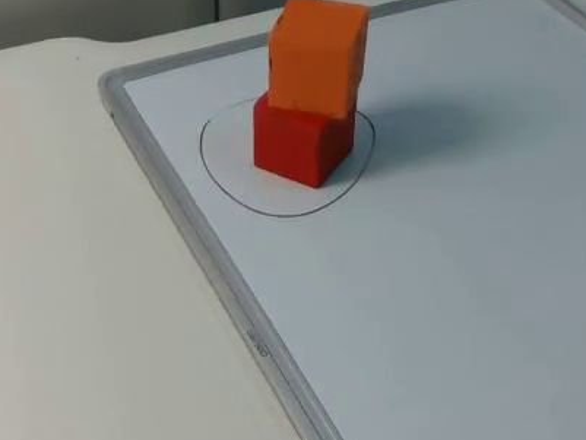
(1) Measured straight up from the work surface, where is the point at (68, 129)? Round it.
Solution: Its height is 0 cm.
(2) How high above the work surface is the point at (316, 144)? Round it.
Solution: Its height is 4 cm.
